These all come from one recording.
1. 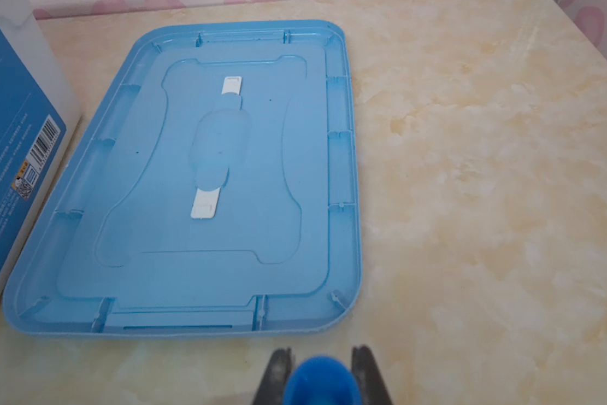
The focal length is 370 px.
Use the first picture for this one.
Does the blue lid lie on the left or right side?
left
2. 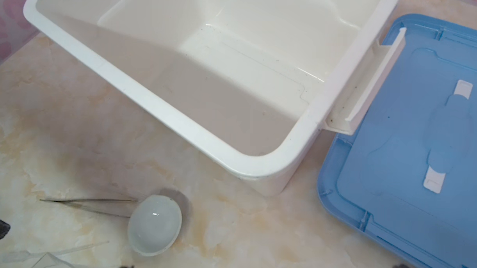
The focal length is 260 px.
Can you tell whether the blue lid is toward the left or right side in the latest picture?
right
